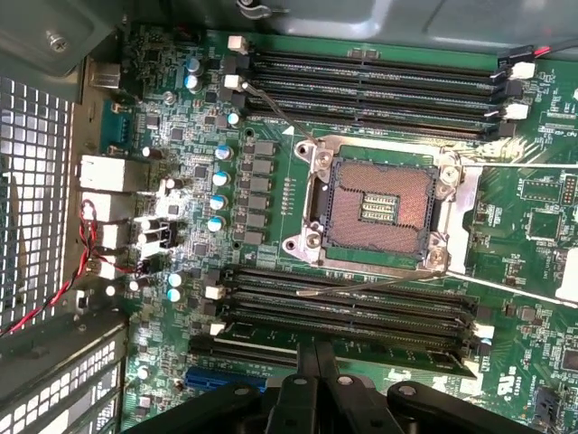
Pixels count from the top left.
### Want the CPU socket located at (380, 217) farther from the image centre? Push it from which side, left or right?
left

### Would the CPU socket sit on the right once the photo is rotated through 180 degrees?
no

